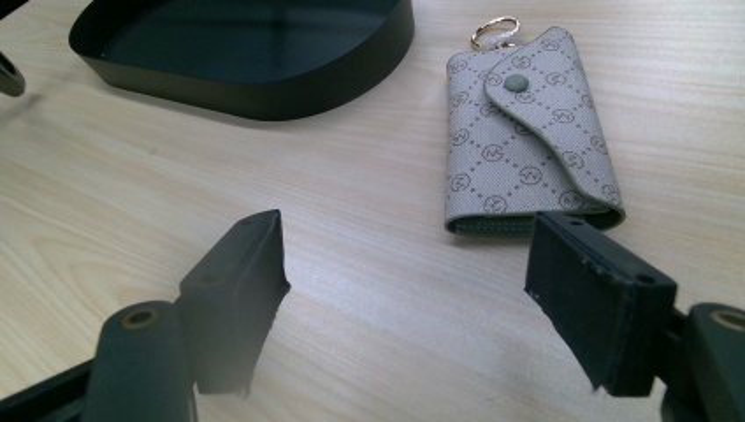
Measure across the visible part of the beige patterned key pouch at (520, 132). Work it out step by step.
Physical span: about 5.9 cm
Endpoints: (451, 138), (599, 126)
Span in pixels = sqrt((599 - 451)^2 + (138 - 126)^2) = 148 px
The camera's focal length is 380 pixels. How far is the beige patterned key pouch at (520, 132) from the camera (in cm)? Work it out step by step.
Distance = focal length * physical span / span in pixels = 380 * 5.9 / 148 = 15.1 cm
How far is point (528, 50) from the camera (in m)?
0.180
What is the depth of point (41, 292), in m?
0.199
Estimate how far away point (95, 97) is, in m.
0.300
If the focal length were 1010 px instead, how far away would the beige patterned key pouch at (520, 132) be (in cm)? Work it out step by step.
Distance = focal length * physical span / span in pixels = 1010 * 5.9 / 148 = 40.3 cm
